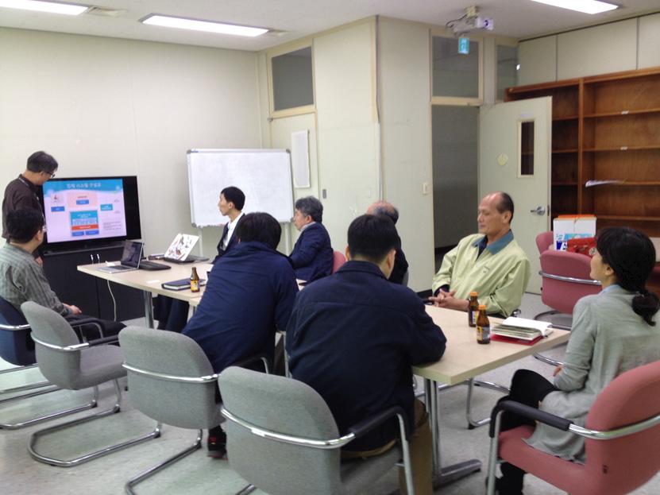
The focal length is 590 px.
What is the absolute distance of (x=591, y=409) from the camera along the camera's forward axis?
5.89 ft

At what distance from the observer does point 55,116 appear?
5785mm

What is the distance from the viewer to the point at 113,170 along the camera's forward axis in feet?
20.2

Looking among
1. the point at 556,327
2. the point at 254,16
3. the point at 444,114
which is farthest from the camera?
the point at 444,114

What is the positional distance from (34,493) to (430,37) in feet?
17.5

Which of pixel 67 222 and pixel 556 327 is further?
pixel 67 222

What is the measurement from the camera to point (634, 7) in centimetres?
586

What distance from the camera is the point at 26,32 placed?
5.58 metres

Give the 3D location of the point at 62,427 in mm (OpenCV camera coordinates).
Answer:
(-1566, 1055, 3480)

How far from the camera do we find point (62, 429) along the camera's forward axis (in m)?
3.48

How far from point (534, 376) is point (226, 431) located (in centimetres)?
117

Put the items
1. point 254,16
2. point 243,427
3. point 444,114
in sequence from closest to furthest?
point 243,427 < point 254,16 < point 444,114

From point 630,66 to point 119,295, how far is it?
5.74m

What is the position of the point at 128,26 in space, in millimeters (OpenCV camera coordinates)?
(-1915, -2096, 5648)

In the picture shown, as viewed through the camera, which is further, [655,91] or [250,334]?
[655,91]

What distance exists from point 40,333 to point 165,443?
2.93 feet

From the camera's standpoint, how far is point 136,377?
8.39 feet

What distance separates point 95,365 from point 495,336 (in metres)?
2.11

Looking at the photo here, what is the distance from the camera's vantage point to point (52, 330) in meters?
2.87

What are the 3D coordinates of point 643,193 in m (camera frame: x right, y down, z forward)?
(3.39, -0.58, 6.42)

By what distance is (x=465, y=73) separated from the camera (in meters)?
6.83

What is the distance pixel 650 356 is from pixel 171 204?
553cm

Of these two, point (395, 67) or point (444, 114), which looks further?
point (444, 114)
